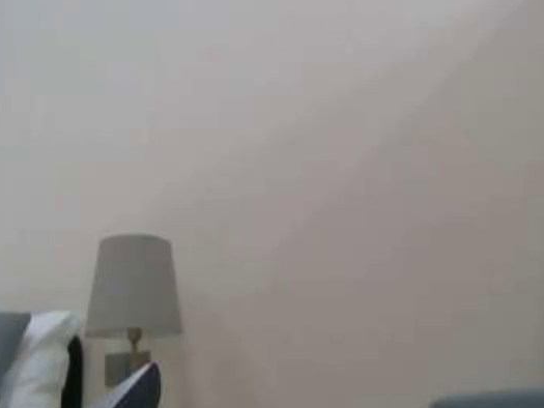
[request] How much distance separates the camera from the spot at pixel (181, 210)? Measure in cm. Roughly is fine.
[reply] 201 cm
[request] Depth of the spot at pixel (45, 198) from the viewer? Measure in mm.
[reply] 2106 mm
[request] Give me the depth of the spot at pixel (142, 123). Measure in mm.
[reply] 2110 mm
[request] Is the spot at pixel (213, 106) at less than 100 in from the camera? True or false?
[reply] true
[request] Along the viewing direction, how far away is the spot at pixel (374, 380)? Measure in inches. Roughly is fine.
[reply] 70 in
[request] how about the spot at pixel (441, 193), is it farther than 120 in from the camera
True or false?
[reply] false
